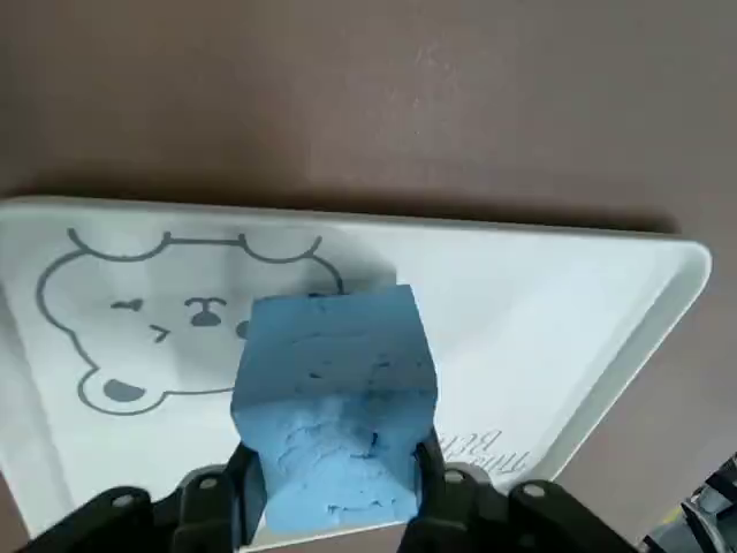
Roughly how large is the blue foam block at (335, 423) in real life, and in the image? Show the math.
Real size ~ 7.2 cm
Endpoints: (324, 297), (345, 523)
Apparent size = sqrt((345 - 324)**2 + (523 - 297)**2) = 227 px
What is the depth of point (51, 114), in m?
0.117
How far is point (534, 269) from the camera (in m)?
0.196
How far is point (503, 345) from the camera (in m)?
0.223
